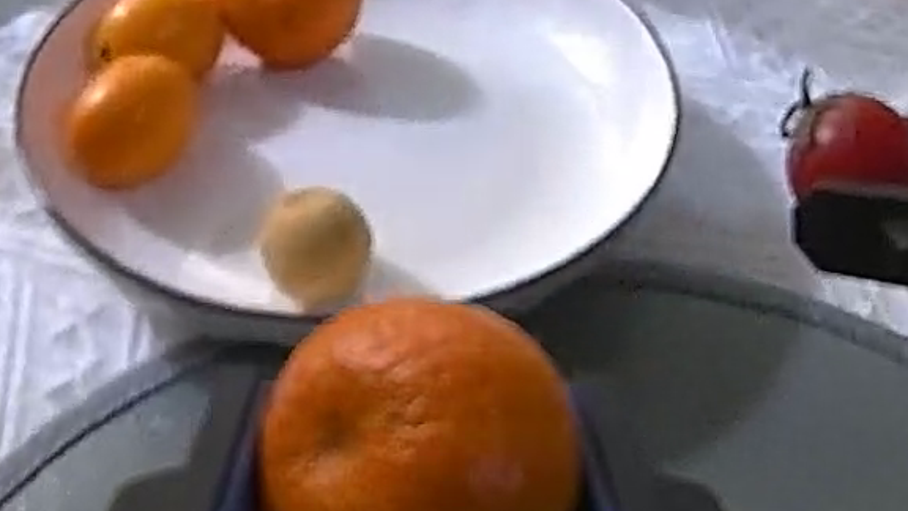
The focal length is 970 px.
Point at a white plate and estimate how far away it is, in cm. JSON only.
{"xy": [543, 76], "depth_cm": 28.9}
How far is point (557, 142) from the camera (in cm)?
26.7
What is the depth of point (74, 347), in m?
0.220
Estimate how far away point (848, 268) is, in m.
0.166
